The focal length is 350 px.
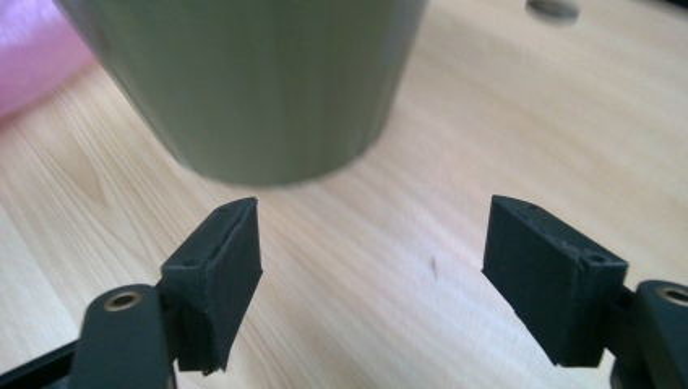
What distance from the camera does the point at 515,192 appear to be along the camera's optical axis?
0.688ft

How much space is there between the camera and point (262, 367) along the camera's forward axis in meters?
0.15

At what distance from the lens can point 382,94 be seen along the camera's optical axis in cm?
18.1

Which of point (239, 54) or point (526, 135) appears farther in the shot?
point (526, 135)

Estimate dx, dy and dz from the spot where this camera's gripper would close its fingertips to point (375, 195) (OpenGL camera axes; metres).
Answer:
(0.010, 0.006, -0.092)

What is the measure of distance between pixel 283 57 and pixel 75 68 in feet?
0.71

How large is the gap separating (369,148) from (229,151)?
8.6 cm

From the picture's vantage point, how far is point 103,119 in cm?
22.8

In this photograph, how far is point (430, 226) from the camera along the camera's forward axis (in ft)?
0.64

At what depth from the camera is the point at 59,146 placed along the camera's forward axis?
21.5 cm

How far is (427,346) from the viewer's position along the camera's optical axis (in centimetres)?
16.1

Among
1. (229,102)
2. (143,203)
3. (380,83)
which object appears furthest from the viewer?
(143,203)

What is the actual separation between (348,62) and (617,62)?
0.887 ft

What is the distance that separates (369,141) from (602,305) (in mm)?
160

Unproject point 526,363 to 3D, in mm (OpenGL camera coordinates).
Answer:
(83, -77, -159)

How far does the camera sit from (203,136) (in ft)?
0.55

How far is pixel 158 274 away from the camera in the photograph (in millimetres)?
173

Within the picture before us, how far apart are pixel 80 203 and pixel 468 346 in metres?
0.21

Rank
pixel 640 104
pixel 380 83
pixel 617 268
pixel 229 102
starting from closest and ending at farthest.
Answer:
pixel 617 268
pixel 229 102
pixel 380 83
pixel 640 104

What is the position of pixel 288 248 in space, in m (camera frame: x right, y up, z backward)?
(-0.029, -0.028, -0.184)

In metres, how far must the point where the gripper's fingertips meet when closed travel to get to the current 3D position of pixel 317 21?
0.07

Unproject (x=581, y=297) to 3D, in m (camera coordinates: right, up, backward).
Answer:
(0.044, -0.019, -0.065)

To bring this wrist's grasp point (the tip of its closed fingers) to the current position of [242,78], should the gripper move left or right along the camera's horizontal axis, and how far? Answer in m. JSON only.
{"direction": "left", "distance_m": 0.047}

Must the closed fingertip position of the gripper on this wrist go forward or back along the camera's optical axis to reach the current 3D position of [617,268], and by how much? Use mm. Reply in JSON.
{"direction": "back", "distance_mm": 49}

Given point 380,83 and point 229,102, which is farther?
point 380,83

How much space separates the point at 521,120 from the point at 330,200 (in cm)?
14.8

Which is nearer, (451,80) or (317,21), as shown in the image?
(317,21)
